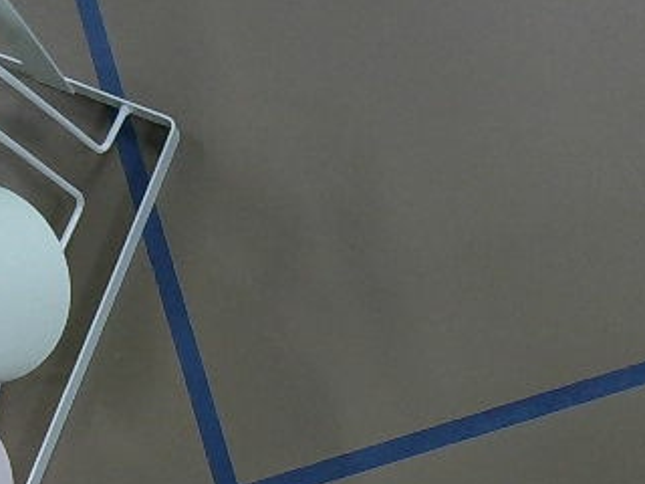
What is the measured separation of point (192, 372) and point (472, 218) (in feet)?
0.488

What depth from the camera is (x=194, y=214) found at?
446mm

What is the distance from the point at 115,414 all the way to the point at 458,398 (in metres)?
0.158

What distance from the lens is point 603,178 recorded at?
0.444m

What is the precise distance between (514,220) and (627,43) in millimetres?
103

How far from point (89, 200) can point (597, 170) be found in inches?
9.43

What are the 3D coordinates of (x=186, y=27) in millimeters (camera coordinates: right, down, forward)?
(-66, -103, 466)

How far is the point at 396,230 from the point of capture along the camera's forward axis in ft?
1.448

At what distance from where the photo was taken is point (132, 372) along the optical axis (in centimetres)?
43.1

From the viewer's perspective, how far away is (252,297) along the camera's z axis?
437mm

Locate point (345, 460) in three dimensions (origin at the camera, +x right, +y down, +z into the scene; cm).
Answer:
(1.1, 9.9, 41.9)

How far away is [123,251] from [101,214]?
2.1cm

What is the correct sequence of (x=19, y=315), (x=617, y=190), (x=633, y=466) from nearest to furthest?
(x=19, y=315) → (x=633, y=466) → (x=617, y=190)

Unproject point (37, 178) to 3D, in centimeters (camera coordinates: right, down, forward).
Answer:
(-13.5, -3.0, 45.3)

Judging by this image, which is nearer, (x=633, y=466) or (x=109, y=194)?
(x=633, y=466)

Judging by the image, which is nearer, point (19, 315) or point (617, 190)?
point (19, 315)

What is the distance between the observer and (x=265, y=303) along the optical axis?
43.6 centimetres

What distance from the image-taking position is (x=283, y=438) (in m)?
0.422

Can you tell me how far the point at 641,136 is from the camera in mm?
447

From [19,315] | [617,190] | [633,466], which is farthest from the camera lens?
[617,190]

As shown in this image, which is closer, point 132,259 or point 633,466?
point 633,466

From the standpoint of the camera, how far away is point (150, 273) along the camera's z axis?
0.441m

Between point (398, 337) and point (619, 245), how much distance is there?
112mm
